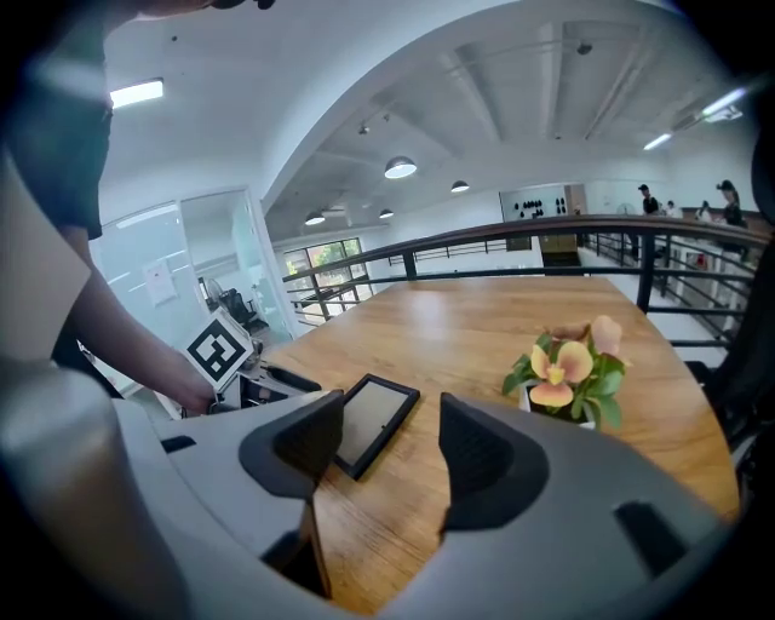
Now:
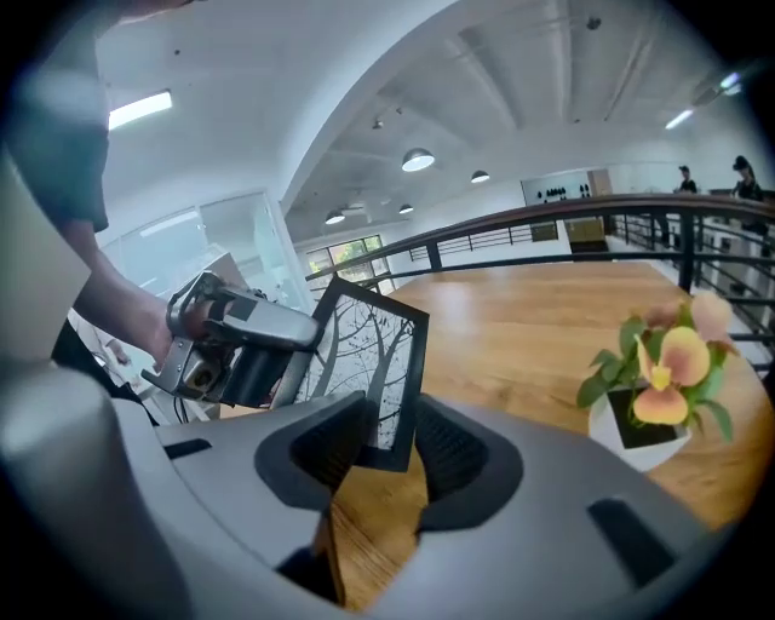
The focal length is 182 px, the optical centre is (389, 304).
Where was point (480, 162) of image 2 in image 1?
[461, 173]
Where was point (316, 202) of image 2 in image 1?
[297, 202]
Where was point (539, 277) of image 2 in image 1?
[502, 290]
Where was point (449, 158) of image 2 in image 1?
[432, 166]
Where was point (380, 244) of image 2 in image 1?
[359, 247]
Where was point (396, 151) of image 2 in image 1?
[380, 157]
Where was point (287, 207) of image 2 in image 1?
[268, 206]
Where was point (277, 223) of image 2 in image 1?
[257, 222]
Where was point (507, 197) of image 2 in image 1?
[485, 207]
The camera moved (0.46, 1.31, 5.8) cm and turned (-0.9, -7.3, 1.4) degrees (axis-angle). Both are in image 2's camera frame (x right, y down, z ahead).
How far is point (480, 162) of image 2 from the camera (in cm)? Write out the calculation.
Match in image 1: (461, 173)
Lens distortion: too large to triangulate
Depth ≈ 402.1 cm
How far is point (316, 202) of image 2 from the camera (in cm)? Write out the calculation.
Match in image 1: (297, 202)
Lens distortion: too large to triangulate
Depth ≈ 418.1 cm
